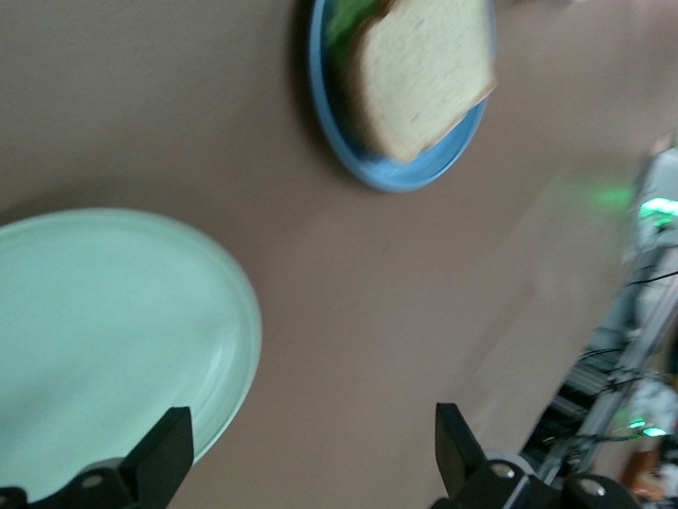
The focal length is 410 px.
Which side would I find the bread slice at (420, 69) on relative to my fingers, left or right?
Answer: right
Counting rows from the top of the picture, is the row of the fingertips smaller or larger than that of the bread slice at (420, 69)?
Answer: larger
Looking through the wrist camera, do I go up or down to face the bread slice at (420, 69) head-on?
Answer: up
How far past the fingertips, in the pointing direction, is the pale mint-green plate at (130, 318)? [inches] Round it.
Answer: 4 in
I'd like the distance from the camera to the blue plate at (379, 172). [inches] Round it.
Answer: 14 in
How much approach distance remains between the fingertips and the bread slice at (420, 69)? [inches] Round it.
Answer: 6 in
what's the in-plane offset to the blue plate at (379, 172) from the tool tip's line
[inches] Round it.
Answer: 2 in to the right and 5 in up
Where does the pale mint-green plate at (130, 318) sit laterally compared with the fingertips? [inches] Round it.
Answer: 5 in to the left
